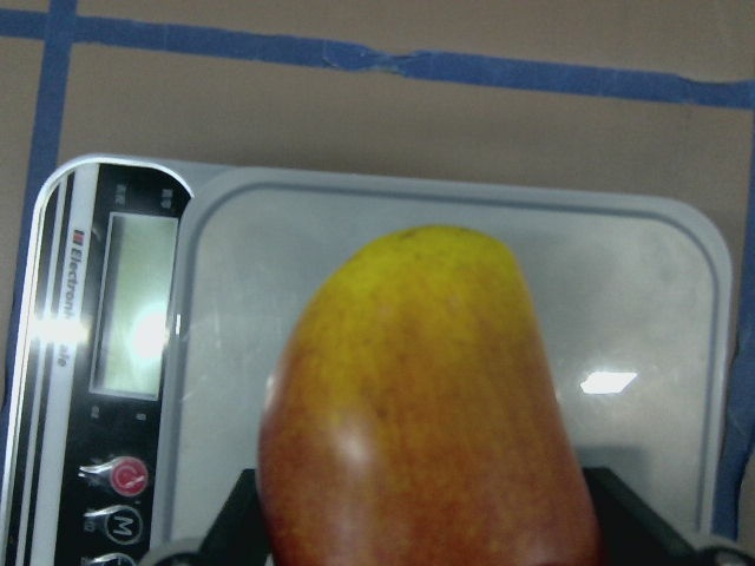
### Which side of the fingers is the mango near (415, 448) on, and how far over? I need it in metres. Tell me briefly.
My estimate is 0.006m to the left.

